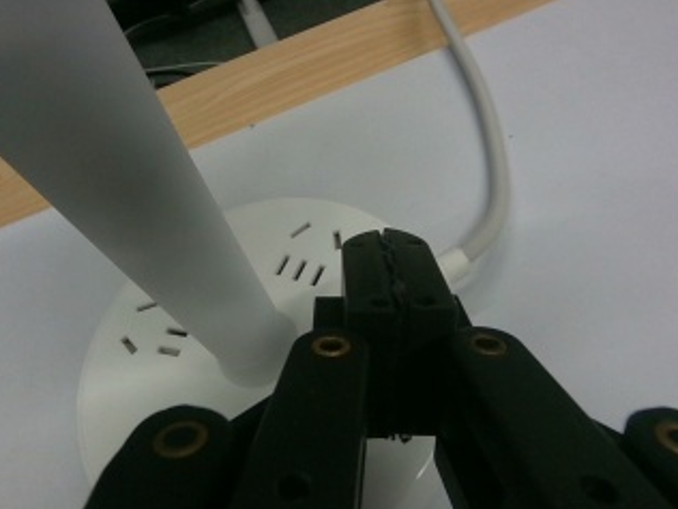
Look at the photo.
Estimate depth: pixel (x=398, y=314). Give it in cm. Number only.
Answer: 7.9
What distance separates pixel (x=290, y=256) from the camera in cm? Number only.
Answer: 15.1
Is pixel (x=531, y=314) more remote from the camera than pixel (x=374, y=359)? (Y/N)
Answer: Y
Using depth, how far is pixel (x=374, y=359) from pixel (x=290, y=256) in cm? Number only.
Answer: 7.7
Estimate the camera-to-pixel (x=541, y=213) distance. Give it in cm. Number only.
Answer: 18.0
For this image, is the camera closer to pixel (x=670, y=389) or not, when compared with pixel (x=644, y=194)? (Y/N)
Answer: Y
